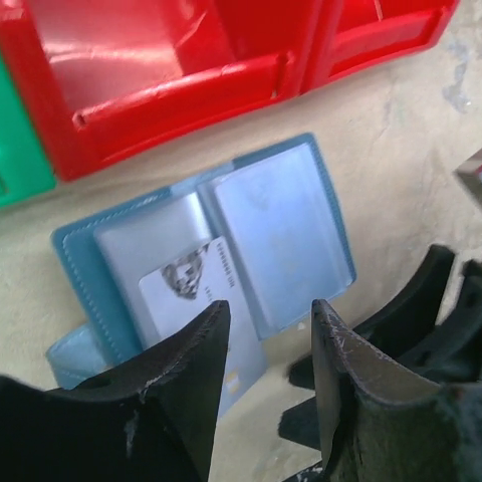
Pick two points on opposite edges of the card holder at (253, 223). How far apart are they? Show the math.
Physical size ≈ 14.9 cm
Edges: (96, 338), (346, 239)
Size in pixels = √((346 - 96)² + (338 - 239)²) = 269 px
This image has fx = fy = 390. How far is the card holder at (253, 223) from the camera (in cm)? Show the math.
Distance = focal length × physical size / size in pixels = 390 × 14.9 / 269 = 21.6 cm
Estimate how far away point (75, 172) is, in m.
0.144
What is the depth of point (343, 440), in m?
0.070
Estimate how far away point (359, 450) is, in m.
0.056
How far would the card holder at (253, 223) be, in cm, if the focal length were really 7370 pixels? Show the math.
Distance = focal length × physical size / size in pixels = 7370 × 14.9 / 269 = 408.2 cm
